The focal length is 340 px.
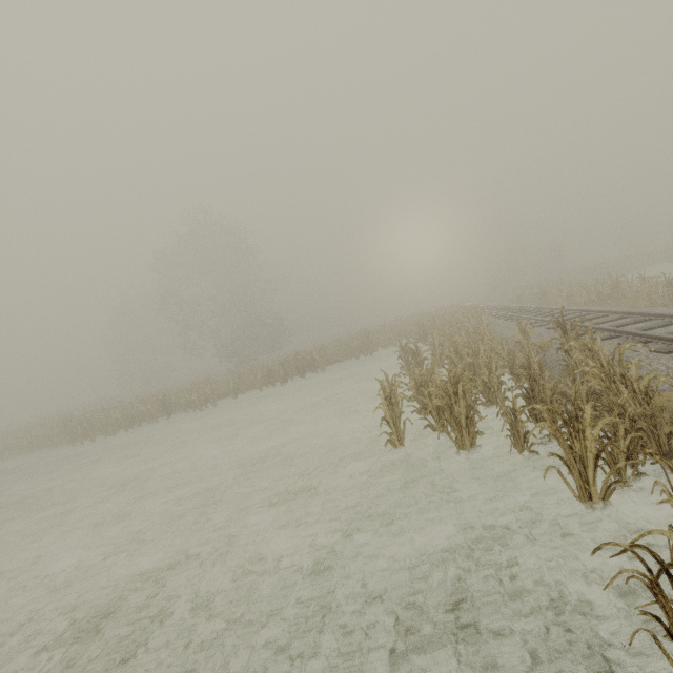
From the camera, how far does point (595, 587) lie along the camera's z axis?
3.75m

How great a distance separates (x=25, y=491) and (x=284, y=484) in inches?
523

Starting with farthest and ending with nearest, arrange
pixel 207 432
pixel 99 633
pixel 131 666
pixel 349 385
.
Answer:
pixel 349 385
pixel 207 432
pixel 99 633
pixel 131 666

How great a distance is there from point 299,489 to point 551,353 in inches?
329

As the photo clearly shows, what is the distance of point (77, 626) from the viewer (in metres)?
5.35

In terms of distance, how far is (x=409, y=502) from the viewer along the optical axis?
20.4 ft

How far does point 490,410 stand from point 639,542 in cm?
476

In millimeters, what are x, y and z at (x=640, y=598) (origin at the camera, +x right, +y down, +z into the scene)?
(3172, 2733, 3506)

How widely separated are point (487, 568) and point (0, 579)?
1014 cm

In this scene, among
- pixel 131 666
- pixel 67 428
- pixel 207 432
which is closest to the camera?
pixel 131 666

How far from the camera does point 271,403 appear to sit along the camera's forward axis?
61.2 feet

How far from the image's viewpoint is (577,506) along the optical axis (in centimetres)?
502

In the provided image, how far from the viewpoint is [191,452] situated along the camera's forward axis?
1323cm

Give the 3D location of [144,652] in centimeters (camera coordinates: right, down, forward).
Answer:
(-257, 423, 450)

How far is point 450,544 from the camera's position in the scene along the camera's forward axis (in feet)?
16.2

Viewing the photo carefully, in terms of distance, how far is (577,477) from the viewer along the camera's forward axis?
178 inches

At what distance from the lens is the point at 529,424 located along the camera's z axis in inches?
316

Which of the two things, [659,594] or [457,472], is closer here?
[659,594]

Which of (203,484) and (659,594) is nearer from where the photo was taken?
(659,594)

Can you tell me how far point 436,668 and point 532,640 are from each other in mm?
1001

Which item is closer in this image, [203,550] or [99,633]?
[99,633]
